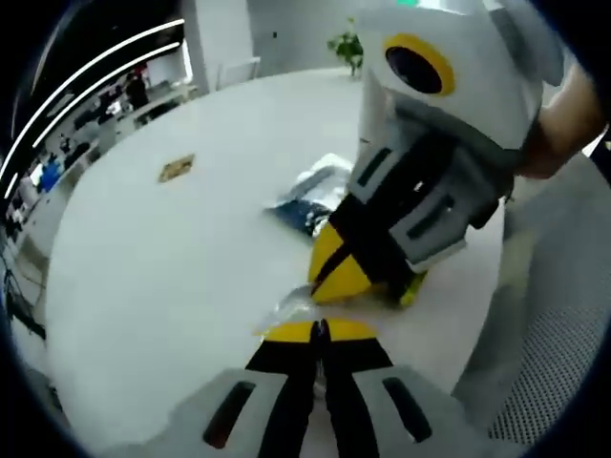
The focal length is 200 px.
Between the spot at pixel column 251, row 117 and the spot at pixel column 139, row 278, the nearer to the camera turns out to be the spot at pixel column 139, row 278.
Between the spot at pixel column 235, row 208 and the spot at pixel column 191, row 356, the nearer to the camera turns out to be the spot at pixel column 191, row 356.
Between the spot at pixel column 267, row 223 and the spot at pixel column 237, row 296, the nearer to the camera turns out to be the spot at pixel column 237, row 296.
The distance from the camera to the spot at pixel column 141, row 216 is 8.0 inches.
The distance separating the spot at pixel column 251, row 117 and the spot at pixel column 139, row 278 is roughly 14.9 inches.
The spot at pixel column 235, row 208 and the spot at pixel column 267, row 223 are 1.8 inches apart.
The Euclidean distance from the spot at pixel column 237, row 296 to the spot at pixel column 141, row 216 measures 7.8 inches.
